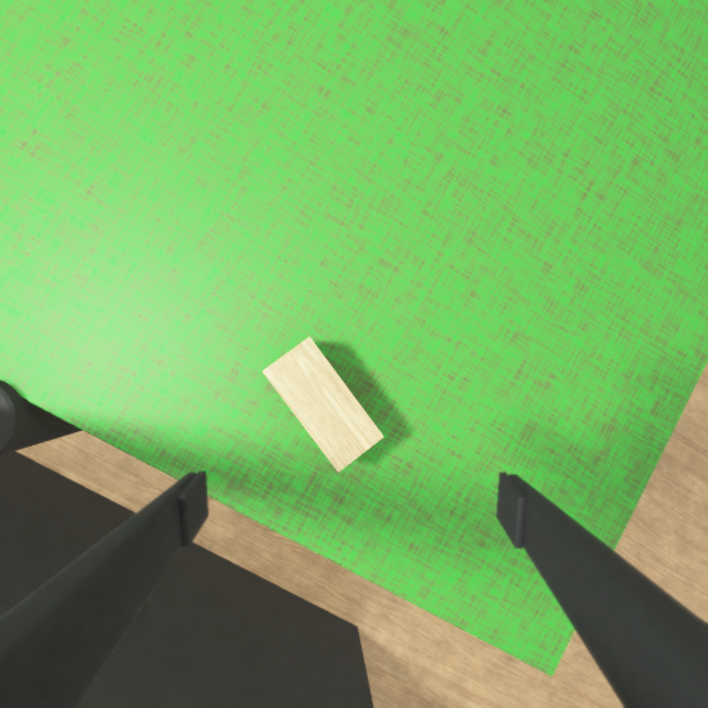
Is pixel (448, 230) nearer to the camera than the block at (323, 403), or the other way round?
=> the block at (323, 403)
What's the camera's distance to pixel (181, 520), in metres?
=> 0.110 metres
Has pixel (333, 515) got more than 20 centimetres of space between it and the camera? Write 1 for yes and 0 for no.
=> 1
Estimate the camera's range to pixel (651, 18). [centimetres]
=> 55.7 centimetres
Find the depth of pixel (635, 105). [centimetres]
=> 55.1 centimetres
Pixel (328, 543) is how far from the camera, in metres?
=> 0.491 metres
